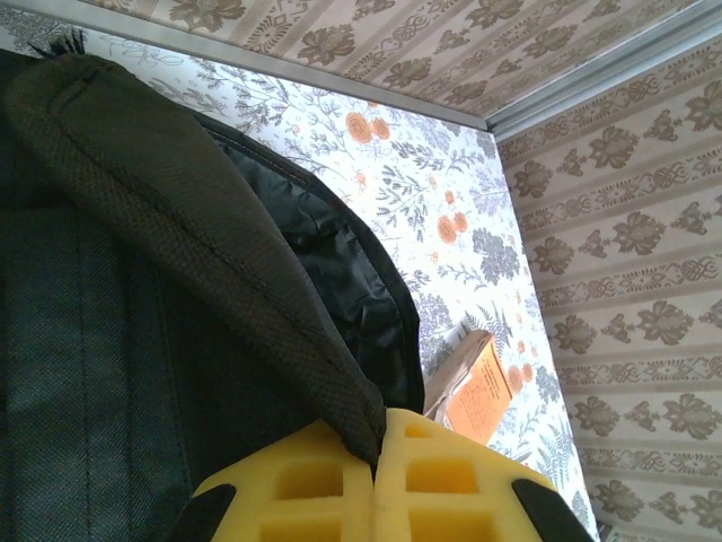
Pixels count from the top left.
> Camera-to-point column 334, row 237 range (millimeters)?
~346 mm
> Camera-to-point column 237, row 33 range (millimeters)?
~432 mm
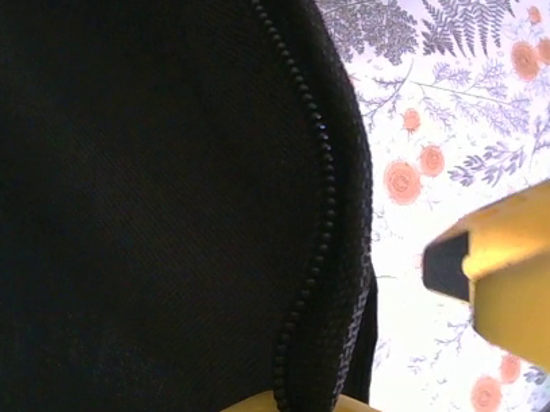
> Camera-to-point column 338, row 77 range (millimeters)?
~82 mm
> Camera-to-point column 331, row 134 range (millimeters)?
~81 mm
